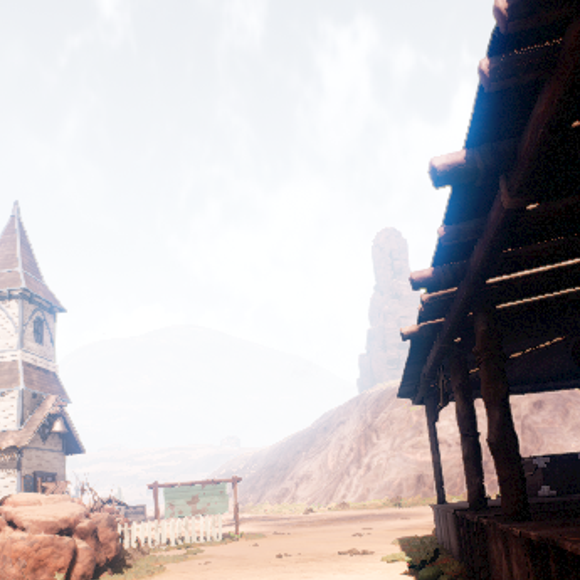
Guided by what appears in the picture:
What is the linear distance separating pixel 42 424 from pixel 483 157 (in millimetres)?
30079

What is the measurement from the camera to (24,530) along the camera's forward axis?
411 inches

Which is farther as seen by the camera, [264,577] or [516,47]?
[264,577]

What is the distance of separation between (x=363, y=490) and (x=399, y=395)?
33.9 m

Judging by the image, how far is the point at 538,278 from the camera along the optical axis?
20.7 ft

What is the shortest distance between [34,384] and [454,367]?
2591 centimetres

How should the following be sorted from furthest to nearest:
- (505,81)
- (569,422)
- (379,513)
(569,422), (379,513), (505,81)

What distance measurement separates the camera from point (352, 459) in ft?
162

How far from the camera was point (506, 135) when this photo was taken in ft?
12.4

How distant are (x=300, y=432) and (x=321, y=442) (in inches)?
303

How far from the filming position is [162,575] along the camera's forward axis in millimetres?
10861

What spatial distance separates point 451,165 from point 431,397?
967 cm

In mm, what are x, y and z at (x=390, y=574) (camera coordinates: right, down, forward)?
(1730, 4862, 8449)

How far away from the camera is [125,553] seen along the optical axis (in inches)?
478

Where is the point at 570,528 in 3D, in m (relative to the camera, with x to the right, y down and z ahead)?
(2.37, 2.01, 4.17)

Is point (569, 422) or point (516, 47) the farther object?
point (569, 422)

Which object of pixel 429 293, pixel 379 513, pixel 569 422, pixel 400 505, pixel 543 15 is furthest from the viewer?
pixel 569 422

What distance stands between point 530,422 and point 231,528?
26.2 meters

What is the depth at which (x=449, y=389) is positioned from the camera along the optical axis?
480 inches

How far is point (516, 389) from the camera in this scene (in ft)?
41.6

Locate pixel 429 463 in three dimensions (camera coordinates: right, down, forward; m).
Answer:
(11.40, 14.21, 41.62)

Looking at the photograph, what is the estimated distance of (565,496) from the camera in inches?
382
